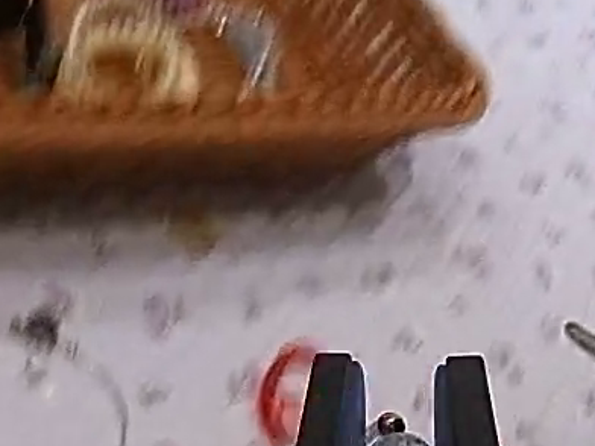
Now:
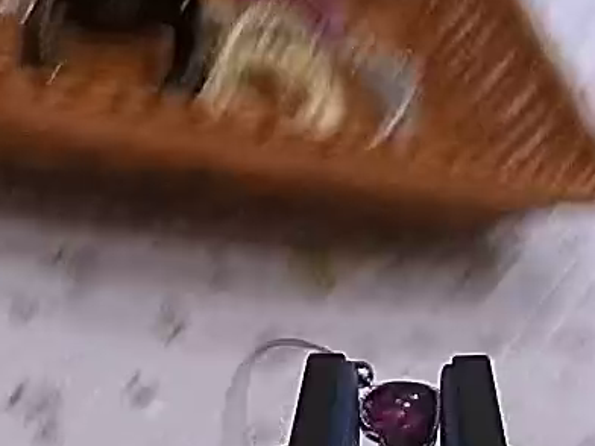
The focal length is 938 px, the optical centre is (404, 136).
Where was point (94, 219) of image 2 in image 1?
out of view
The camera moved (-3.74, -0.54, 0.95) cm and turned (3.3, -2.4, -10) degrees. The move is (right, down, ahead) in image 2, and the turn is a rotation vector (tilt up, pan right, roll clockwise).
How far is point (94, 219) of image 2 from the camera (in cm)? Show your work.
Match in image 1: out of view, so can't triangulate
Depth by eye ≈ 27.8 cm
